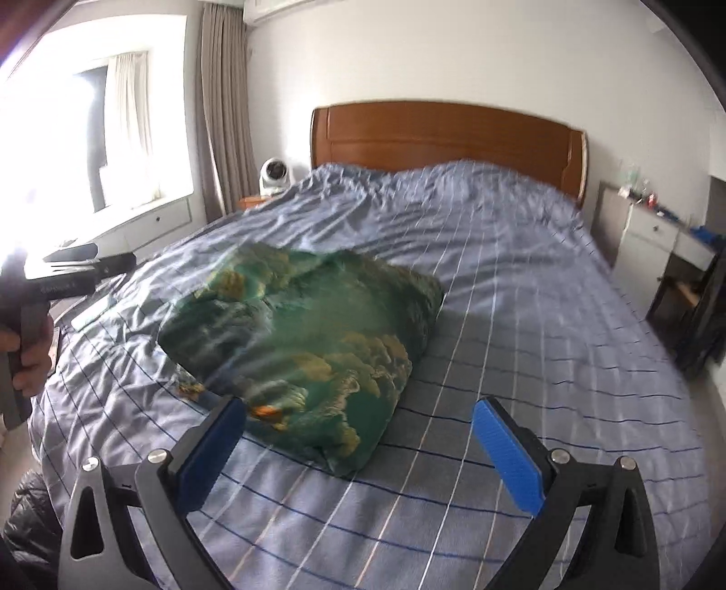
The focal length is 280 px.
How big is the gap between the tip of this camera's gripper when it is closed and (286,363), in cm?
13.7

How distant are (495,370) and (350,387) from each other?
0.700ft

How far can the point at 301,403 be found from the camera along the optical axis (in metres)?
0.23

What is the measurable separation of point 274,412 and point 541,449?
0.21 metres

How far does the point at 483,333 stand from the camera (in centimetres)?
40.9

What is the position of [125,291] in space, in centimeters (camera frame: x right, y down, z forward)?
(-62.8, -6.3, 55.0)

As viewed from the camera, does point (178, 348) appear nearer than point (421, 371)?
Yes

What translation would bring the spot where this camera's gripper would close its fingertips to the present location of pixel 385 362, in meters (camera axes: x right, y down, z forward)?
(0.024, 0.011, 0.144)

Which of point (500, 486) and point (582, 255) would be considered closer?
point (500, 486)

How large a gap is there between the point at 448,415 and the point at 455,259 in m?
0.47

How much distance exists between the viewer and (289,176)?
6.682 feet

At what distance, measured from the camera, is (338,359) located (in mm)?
257

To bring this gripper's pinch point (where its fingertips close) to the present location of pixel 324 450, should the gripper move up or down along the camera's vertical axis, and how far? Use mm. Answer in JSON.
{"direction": "down", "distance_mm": 81}

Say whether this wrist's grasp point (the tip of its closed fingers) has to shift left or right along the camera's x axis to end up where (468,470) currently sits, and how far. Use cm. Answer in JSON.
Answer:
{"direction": "right", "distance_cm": 10.3}

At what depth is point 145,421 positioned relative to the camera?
26.2 cm

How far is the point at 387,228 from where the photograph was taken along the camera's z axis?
0.86 m

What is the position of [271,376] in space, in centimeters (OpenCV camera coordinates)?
(-8.0, 5.6, 24.1)

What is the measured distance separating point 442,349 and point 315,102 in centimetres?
205.9

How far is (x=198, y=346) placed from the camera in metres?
0.25

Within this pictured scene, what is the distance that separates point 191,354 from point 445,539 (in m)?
0.30

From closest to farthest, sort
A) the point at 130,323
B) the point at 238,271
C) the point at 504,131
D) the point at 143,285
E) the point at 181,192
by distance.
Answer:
the point at 238,271
the point at 130,323
the point at 143,285
the point at 504,131
the point at 181,192

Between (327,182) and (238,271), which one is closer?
(238,271)

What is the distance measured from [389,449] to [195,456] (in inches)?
8.64

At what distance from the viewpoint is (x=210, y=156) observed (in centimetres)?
171.2

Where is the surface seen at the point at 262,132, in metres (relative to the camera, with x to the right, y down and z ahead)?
(-0.817, -1.540, 1.888)

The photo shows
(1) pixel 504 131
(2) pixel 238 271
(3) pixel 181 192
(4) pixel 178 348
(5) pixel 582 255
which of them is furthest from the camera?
(3) pixel 181 192

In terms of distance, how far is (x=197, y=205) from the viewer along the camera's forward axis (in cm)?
185.9
